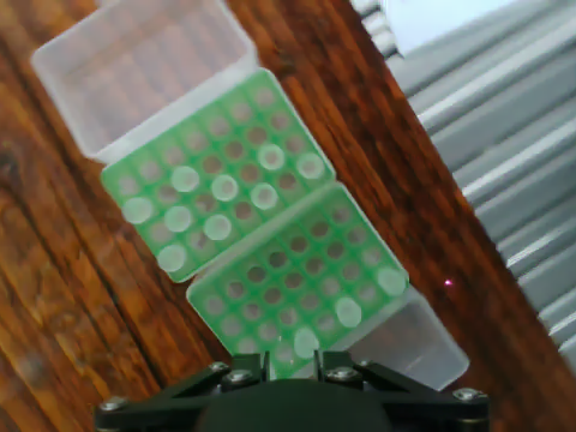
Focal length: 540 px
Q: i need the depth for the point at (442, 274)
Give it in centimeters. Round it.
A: Approx. 46 cm.
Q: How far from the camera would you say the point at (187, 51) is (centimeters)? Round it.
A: Approx. 45 cm.
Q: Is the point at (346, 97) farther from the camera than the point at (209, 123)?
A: Yep.
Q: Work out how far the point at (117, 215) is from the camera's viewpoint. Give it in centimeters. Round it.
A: Approx. 46 cm.
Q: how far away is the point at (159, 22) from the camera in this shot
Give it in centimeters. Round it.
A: Approx. 45 cm.
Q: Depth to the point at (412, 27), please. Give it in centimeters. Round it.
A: Approx. 45 cm.
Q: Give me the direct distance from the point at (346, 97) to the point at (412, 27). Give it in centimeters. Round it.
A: Approx. 8 cm.
